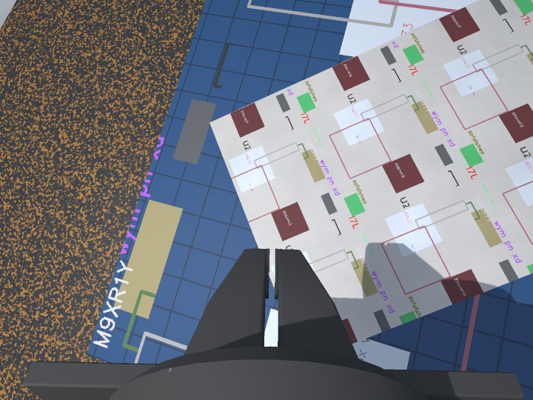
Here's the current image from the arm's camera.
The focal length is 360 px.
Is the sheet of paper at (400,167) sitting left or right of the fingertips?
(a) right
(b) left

(a)

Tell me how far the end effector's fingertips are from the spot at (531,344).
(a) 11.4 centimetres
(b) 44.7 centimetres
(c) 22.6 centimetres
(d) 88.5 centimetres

(c)

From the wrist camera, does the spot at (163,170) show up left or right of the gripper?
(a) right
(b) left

(b)

